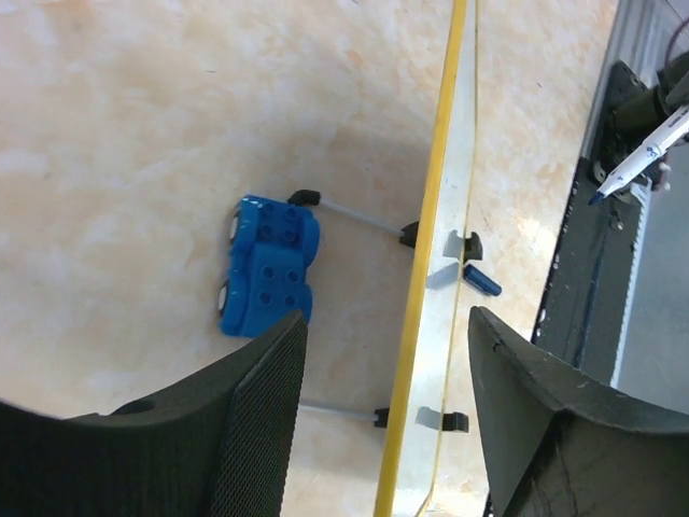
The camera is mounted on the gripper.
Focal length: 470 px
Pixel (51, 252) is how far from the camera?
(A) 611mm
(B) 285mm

B

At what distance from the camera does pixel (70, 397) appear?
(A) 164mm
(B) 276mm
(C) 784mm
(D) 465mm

B

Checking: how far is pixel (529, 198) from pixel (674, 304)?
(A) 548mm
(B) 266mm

B

